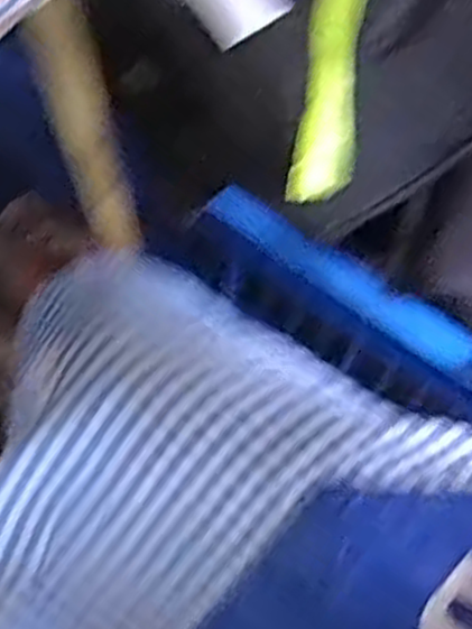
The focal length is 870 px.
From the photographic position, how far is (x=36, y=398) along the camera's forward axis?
408 millimetres

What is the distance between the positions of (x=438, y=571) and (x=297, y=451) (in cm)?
7.9

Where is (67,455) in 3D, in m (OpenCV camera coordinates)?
(-0.076, 0.064, 0.387)

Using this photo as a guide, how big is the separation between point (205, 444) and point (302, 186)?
19.0 cm

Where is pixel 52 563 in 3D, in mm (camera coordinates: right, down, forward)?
(-85, 115, 392)

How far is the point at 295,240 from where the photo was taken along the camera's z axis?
57.6 centimetres

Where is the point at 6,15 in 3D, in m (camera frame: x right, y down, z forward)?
(-0.086, -0.111, 0.325)

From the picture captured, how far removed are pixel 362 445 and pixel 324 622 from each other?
8.0 centimetres

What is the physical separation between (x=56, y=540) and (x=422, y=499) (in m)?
0.165

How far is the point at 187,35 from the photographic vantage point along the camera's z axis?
0.545m

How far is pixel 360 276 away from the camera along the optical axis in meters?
0.573

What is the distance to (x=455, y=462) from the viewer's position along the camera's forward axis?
407 millimetres

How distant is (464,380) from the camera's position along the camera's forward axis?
56.3 cm

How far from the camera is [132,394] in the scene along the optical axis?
15.14 inches

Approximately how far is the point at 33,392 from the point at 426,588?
0.655 feet

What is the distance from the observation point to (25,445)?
0.391m

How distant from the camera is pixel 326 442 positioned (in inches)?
15.05
